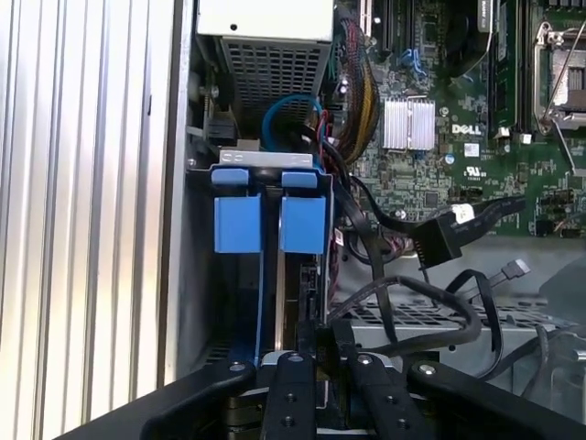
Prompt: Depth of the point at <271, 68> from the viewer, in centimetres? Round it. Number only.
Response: 19

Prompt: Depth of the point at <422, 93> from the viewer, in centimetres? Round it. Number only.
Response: 31

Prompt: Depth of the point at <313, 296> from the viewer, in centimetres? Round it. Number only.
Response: 18

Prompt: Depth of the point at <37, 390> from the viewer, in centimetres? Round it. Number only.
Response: 31

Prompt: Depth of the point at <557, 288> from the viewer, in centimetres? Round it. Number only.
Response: 27

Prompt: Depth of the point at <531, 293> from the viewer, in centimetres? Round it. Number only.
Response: 32

